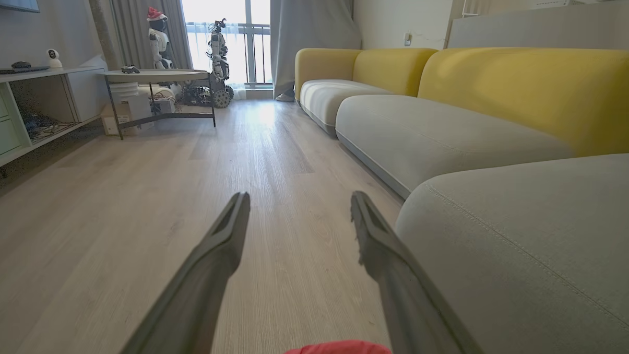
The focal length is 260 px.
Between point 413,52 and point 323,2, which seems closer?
point 413,52

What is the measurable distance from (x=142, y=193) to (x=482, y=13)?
2.568 m

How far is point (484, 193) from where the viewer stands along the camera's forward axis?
50.5cm

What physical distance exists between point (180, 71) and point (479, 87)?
7.153 ft

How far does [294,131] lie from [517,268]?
6.199 feet

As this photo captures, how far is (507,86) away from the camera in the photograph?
119.0 centimetres

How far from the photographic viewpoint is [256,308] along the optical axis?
648 mm

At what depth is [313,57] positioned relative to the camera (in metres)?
2.833

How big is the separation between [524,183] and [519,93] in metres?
0.881

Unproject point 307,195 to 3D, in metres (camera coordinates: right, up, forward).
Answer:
(-0.033, -0.084, 1.168)

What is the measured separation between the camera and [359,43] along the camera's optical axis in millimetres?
3441

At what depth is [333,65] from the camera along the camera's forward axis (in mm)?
2852

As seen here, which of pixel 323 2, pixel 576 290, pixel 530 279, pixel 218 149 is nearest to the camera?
pixel 576 290

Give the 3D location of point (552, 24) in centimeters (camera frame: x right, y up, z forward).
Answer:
(120.0, 76.9, 122.6)

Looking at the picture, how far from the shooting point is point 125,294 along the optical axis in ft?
2.184

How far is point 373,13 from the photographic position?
9.857 ft

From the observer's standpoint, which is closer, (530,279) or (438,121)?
(530,279)

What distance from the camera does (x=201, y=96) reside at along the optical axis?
306.5 cm

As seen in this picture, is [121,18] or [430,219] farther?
[121,18]

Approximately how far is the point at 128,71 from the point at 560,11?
2.814 m

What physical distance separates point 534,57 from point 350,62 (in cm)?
199.0

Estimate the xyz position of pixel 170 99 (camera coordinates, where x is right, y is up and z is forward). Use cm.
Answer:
(-145.2, 78.0, 249.0)

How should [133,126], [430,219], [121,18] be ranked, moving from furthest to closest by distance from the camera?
[121,18] > [133,126] > [430,219]
